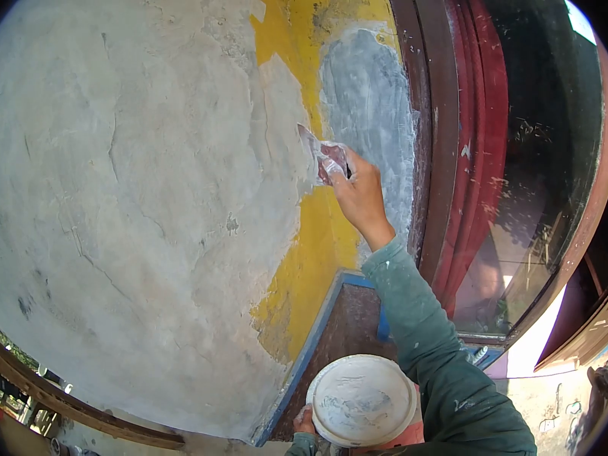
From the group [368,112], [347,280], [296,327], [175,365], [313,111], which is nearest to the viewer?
[175,365]

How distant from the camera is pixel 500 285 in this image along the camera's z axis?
1.366 metres

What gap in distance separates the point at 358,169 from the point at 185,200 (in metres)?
0.224

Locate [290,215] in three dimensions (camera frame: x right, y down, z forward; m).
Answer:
(-0.027, -0.024, 0.464)

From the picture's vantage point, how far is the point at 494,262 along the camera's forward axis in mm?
1600

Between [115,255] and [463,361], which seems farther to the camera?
[463,361]

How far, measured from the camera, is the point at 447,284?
0.839 metres

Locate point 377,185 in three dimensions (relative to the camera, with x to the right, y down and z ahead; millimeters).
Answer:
(103, -59, 314)

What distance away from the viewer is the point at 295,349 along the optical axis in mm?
558

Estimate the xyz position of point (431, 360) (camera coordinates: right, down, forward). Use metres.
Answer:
(0.187, 0.190, 0.264)

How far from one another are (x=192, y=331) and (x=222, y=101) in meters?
0.302

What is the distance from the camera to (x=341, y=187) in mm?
317

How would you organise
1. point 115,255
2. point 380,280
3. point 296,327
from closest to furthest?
point 115,255 → point 380,280 → point 296,327

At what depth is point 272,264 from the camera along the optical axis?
0.421 metres

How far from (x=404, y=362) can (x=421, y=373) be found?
0.182 ft

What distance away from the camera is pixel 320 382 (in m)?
0.546

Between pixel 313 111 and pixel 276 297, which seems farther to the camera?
pixel 313 111

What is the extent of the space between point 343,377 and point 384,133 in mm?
638

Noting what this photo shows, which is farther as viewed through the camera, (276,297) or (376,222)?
(276,297)

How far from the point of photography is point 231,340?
32.5cm

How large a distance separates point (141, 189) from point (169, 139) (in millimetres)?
61

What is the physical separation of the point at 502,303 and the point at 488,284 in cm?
104.2

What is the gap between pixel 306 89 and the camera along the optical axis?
18.08 inches
